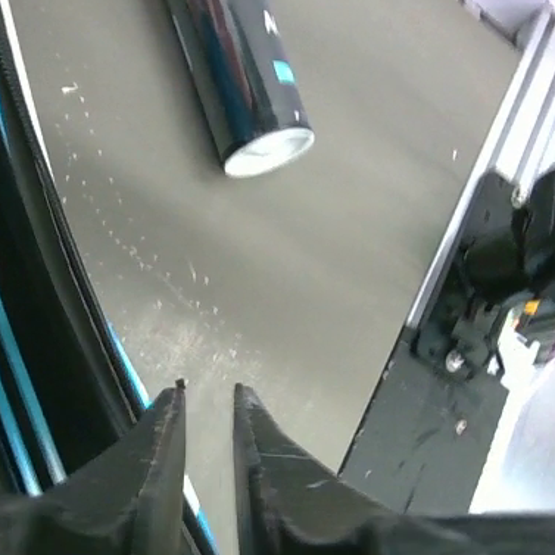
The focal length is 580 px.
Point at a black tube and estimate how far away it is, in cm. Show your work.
Pixel: (227, 28)
Endpoints: (194, 79), (283, 49)
Size in pixels = sqrt((283 - 194)^2 + (79 - 49)^2) = 94 px
Real size ≈ 6.6 cm
Depth = focal length * real size / size in pixels = 580 * 6.6 / 94 = 40.7 cm
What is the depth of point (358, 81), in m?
0.491
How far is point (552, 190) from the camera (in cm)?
38.3
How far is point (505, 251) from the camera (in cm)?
43.9
